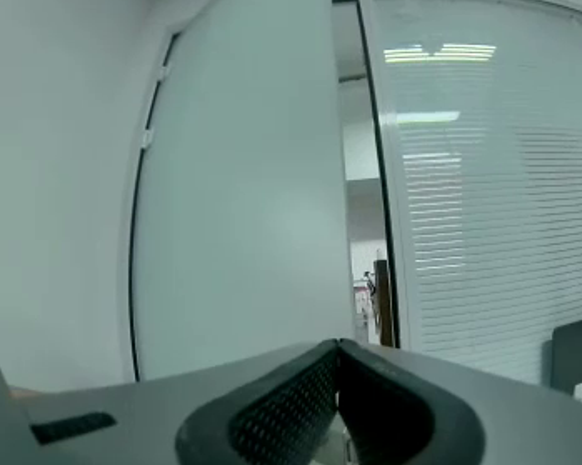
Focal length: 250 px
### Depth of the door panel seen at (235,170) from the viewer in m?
About 0.803 m.

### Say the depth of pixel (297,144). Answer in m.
About 0.755 m.

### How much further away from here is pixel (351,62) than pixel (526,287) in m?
About 0.232 m.

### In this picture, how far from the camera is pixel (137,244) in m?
About 0.883 m.

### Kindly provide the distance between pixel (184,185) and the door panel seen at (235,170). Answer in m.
About 0.202 m.

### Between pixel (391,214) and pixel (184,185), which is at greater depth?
Pixel (184,185).

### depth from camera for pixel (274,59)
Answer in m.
About 0.828 m.

